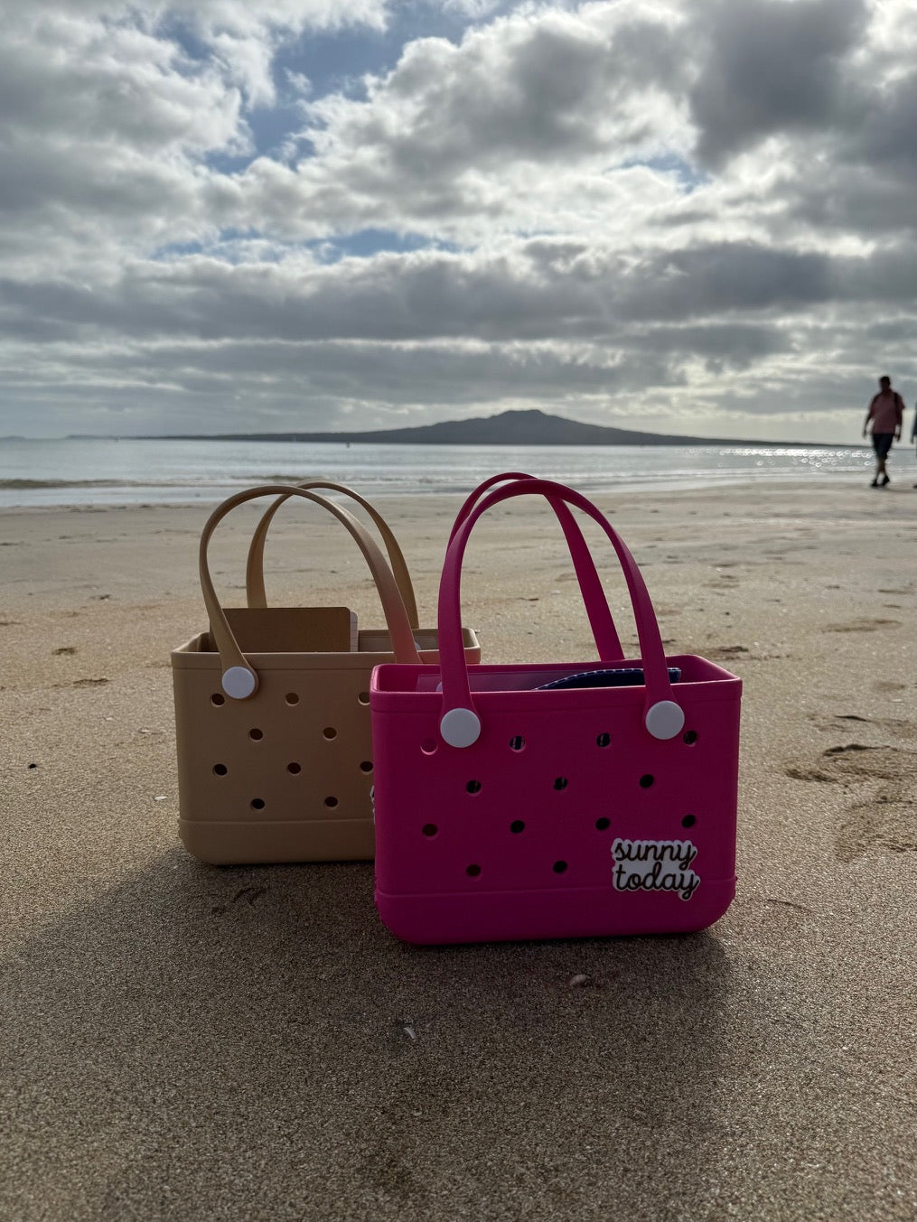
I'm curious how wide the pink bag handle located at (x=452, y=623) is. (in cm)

19.2 cm

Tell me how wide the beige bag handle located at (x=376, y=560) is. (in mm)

175 mm

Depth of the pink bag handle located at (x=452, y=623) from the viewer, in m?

0.985 m

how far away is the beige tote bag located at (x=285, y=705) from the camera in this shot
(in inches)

45.0 in

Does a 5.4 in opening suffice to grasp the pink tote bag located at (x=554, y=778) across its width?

No

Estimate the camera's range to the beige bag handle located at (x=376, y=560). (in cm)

113.3 cm

